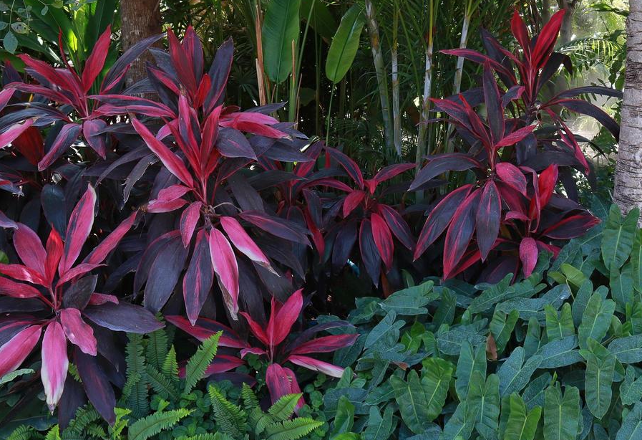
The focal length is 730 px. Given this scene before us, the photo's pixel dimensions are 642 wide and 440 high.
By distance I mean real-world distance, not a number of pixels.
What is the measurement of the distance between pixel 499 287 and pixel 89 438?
4.07 feet

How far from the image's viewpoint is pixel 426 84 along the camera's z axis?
277cm

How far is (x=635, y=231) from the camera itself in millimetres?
2230

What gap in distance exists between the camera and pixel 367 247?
2.34 m

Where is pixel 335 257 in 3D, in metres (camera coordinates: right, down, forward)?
(0.05, 0.12, 2.36)

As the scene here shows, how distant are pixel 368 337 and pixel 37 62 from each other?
132 cm

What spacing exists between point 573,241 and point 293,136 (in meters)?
1.00

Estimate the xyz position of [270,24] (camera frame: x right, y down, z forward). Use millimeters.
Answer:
(-203, -778, 2851)

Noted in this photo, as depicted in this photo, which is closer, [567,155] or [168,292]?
[168,292]

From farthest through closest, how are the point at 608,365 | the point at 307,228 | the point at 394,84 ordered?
the point at 394,84 → the point at 307,228 → the point at 608,365

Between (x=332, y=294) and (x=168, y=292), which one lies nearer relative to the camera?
(x=168, y=292)

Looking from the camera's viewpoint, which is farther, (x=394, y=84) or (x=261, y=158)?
(x=394, y=84)

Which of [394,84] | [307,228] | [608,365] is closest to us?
[608,365]

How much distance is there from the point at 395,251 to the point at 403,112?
1310 mm

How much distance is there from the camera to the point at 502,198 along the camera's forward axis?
2.31 metres

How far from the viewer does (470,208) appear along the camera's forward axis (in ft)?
7.31

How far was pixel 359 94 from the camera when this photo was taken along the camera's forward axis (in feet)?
12.7

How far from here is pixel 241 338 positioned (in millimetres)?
2142

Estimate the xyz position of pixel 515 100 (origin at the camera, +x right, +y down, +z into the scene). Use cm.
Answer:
(71, -44, 266)

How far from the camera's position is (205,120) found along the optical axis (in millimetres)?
2037

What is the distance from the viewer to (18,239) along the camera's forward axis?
193 cm

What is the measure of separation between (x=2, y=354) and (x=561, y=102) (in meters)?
1.90

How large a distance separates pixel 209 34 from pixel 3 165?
6.44 feet
